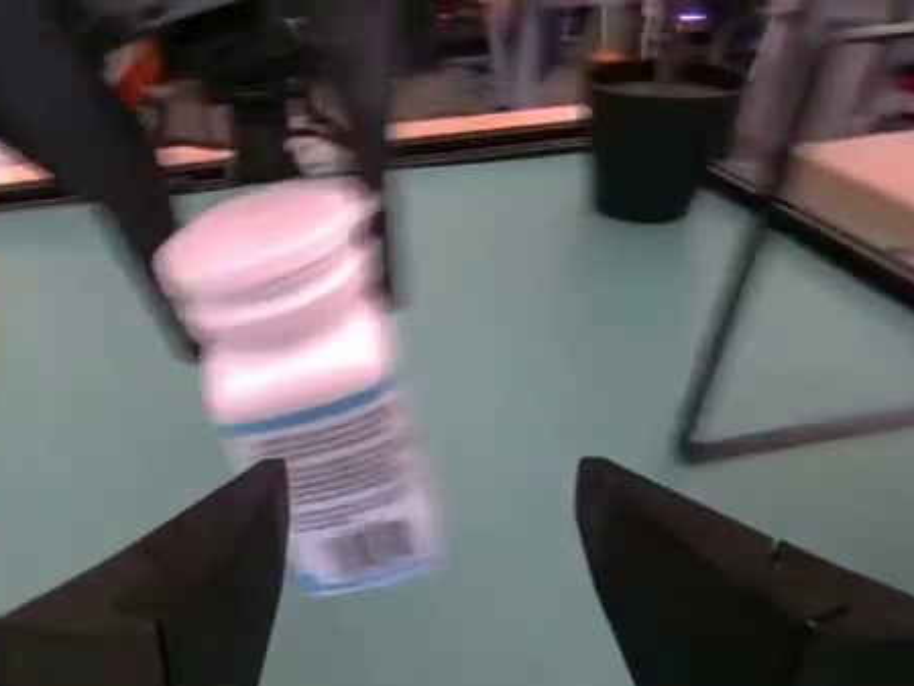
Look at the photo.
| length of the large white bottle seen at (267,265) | 0.09 m |
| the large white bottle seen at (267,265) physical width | 0.04 m |
